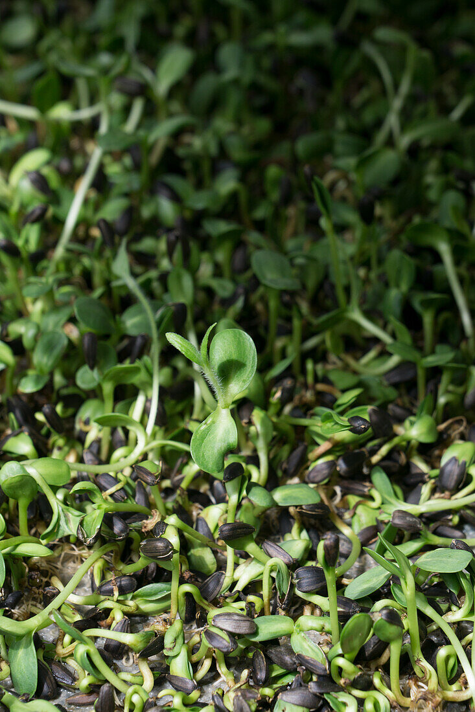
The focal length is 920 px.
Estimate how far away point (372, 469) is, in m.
0.29
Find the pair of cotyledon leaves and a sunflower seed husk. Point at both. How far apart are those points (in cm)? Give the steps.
Pair of cotyledon leaves: at (226, 388), depth ≈ 24.1 cm
Sunflower seed husk: at (234, 623), depth ≈ 24.1 cm
Difference in the image plane ≈ 6.2 cm
Depth difference = 24.1 − 24.1 = 0.0 cm
Total distance = √(difference in the image plane² + depth difference²) = √(6.2² + 0.0²) = 6.2 cm
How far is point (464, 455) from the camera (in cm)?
27.5
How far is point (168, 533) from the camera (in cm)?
25.4
